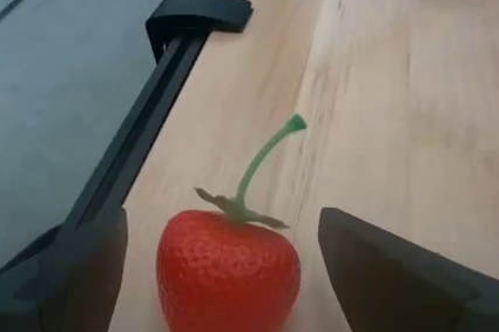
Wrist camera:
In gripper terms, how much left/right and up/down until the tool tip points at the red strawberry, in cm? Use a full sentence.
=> Relative to where the gripper currently aims, the red strawberry lies 0.2 cm to the left and 0.2 cm down.
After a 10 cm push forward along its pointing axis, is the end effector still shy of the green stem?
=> no
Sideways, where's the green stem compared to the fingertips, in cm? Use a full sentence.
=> Relative to the jaws, the side-to-side position of the green stem is 3.0 cm to the right.
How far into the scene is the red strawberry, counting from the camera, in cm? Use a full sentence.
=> From the viewpoint of this photo, the red strawberry is 9.3 cm away.
